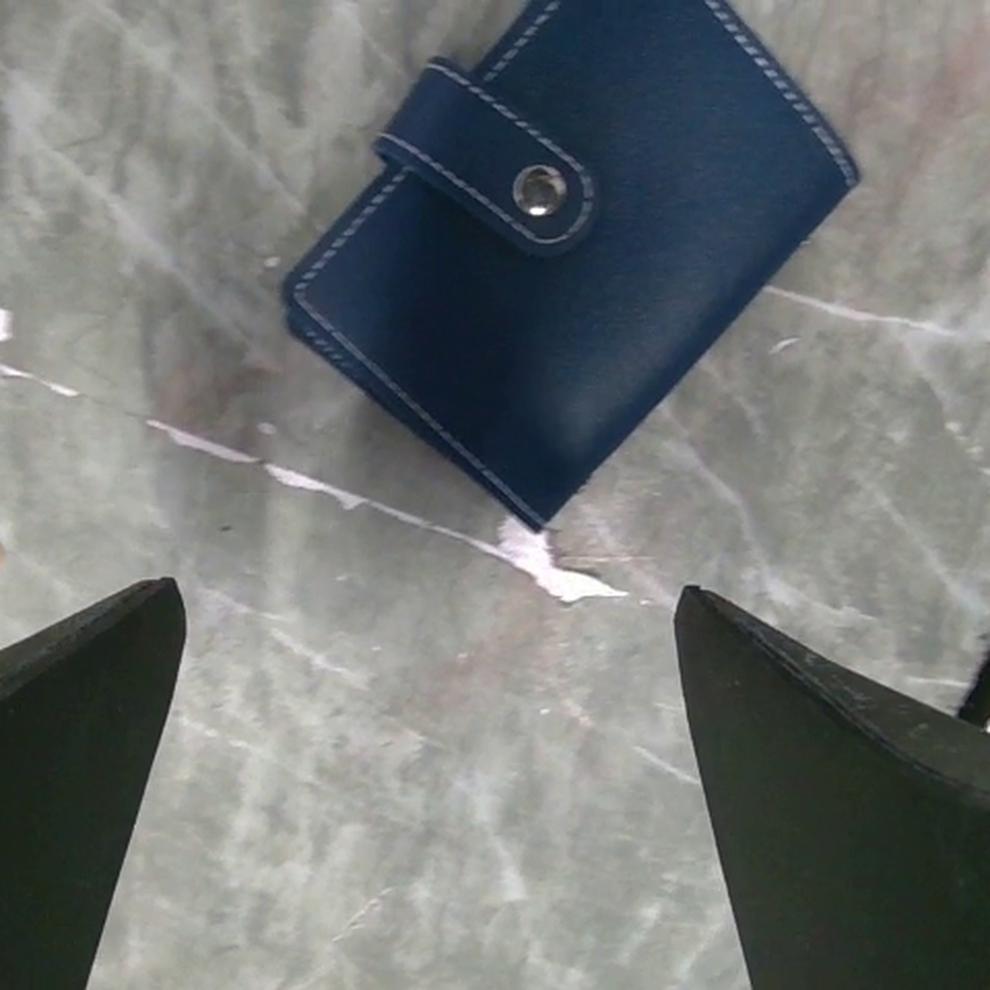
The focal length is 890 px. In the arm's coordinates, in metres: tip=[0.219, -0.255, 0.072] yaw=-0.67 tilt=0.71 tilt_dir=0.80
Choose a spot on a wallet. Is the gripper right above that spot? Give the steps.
Wallet: pixel (619, 166)
Going straight down, the gripper lands at: (412, 527)
Gap right in the image ≈ 0.041 m
Gap up in the image ≈ 0.080 m
Image right, in the arm's axes = (cos(yaw), sin(yaw)) = (cos(-0.67), sin(-0.67)) = (0.784, -0.621)
Image up, in the arm's axes = (-sin(yaw), cos(yaw)) = (0.621, 0.784)
Move = gap right · image right + gap up · image up = 0.041 · (0.784, -0.621) + 0.080 · (0.621, 0.784) = (0.082, 0.037) m
Target = tip + move = (0.219, -0.255) + (0.082, 0.037) = (0.301, -0.218) m
Distance to move = √(0.082² + 0.037²) = 0.090 m
Lined up (within 0.02 m)? 0.090 ≥ 0.02, so no
